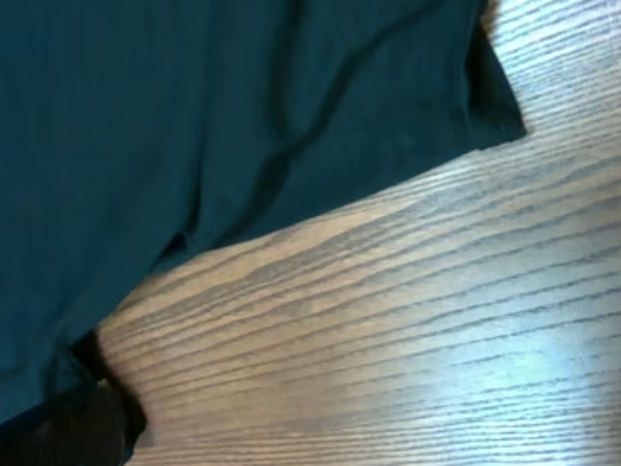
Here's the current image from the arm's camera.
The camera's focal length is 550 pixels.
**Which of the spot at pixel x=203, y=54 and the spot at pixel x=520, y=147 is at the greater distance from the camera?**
Looks like the spot at pixel x=203, y=54.

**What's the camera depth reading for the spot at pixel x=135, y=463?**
It's about 39.7 cm away.

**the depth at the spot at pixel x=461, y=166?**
Maybe 24.6 cm.

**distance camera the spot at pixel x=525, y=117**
Approximately 22.9 cm.

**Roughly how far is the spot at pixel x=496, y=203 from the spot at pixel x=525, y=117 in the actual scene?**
They're about 4.1 cm apart.

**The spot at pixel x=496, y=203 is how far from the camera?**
About 24.4 cm.

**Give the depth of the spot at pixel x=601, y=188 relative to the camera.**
22.3 cm, roughly.

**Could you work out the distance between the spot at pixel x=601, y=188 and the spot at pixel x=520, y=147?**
Looks like 3.9 cm.

